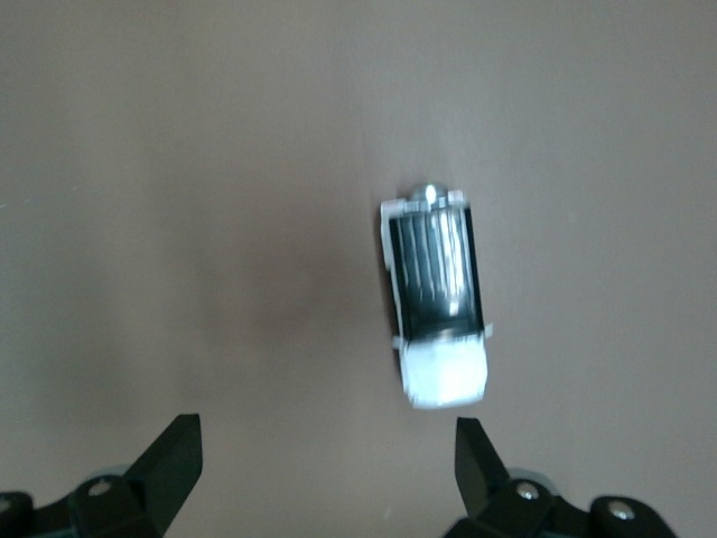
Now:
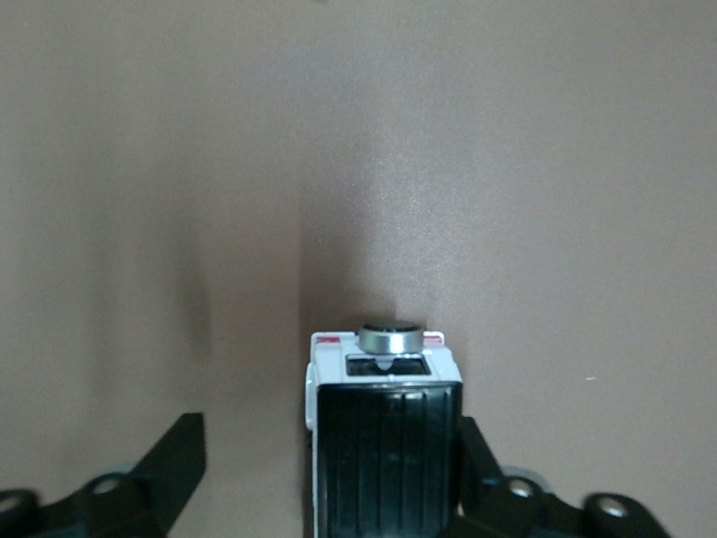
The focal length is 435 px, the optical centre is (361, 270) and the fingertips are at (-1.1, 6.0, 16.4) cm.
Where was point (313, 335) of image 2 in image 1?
[381, 205]
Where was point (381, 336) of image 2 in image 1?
[422, 195]
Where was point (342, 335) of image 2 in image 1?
[399, 200]
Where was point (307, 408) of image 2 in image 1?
[385, 250]
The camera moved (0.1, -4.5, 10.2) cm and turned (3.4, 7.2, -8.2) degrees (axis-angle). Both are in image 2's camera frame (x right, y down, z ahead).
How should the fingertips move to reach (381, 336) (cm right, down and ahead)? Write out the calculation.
Same point in image 1: (422, 195)
Lens distortion: small
With the camera's turn undone = (422, 195) rotated by (-3.4, -7.2, 8.2) degrees = (375, 227)
Parallax in y = 227 - 336 = -109 px
Pixels from centre = 227 - 270 = -43 px
Depth = (focal length * move down - pixels from centre * move ahead) / parallax = (435 * (-4.5) - (-43) * 10.2) / (-109) = (-1957.5 - (-438.6)) / (-109) = -1518.9 / (-109) = 13.9 cm
Right of the camera = (x - centre x) * depth / focal length = (381 - 361) * 13.9 / 435 = 0.6 cm
Down from the camera = (y - centre y) * depth / focal length = (336 - 270) * 13.9 / 435 = 2.1 cm
Offset = (right, down, depth) - fingertips = (0.6, 2.1, 13.9) - (-1.1, 6.0, 16.4) = (1.7, -3.9, -2.5) cm
Between the fingers? no
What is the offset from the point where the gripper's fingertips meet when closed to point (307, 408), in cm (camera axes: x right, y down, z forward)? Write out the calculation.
Same point in image 1: (385, 250)
Lens distortion: small
With the camera's turn undone = (385, 250) rotated by (-3.4, -7.2, 8.2) degrees = (331, 275)
Parallax in y = 275 - 408 = -133 px
Pixels from centre = 275 - 270 = 5 px
Depth = (focal length * move down - pixels from centre * move ahead) / parallax = (435 * (-4.5) - 5 * 10.2) / (-133) = (-1957.5 - 51) / (-133) = -2008.5 / (-133) = 15.1 cm
Right of the camera = (x - centre x) * depth / focal length = (307 - 361) * 15.1 / 435 = -1.9 cm
Down from the camera = (y - centre y) * depth / focal length = (408 - 270) * 15.1 / 435 = 4.8 cm
Offset = (right, down, depth) - fingertips = (-1.9, 4.8, 15.1) - (-1.1, 6.0, 16.4) = (-0.8, -1.2, -1.3) cm
Between the fingers? maybe
